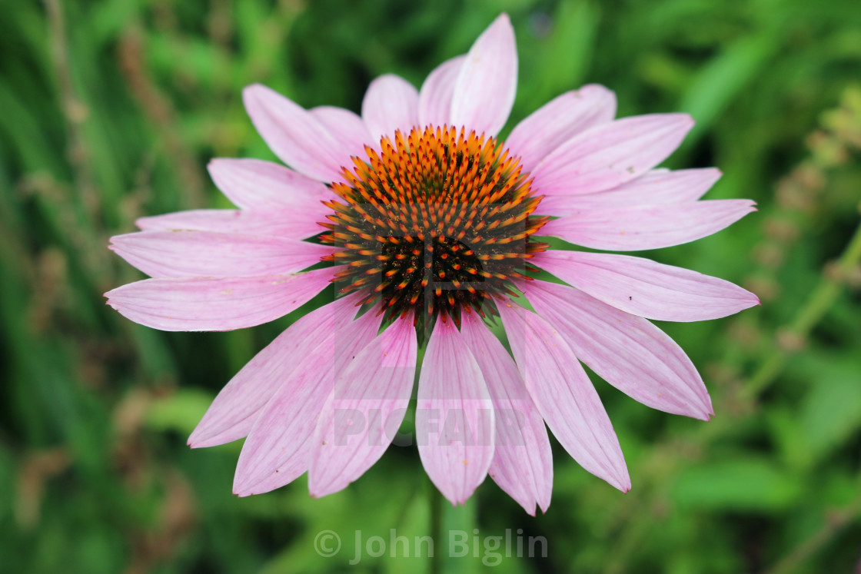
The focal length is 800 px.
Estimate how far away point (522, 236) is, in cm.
12.4
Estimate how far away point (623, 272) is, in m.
0.119
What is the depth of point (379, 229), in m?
0.128
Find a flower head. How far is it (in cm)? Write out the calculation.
Position in the image: (443, 278)
Endpoints: (117, 309), (747, 210)
Apparent size = sqrt((747 - 117)**2 + (309 - 210)**2) = 638 px
Actual size ~ 9.8 cm
Distance from the camera = focal length * actual size / apparent size = 800 * 9.8 / 638 = 12.3 cm
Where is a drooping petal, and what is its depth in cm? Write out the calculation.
Position in the image: (215, 300)
Endpoints: (110, 306), (327, 283)
Apparent size = sqrt((327 - 110)**2 + (306 - 283)**2) = 218 px
Actual size ~ 3.2 cm
Distance from the camera = focal length * actual size / apparent size = 800 * 3.2 / 218 = 11.7 cm
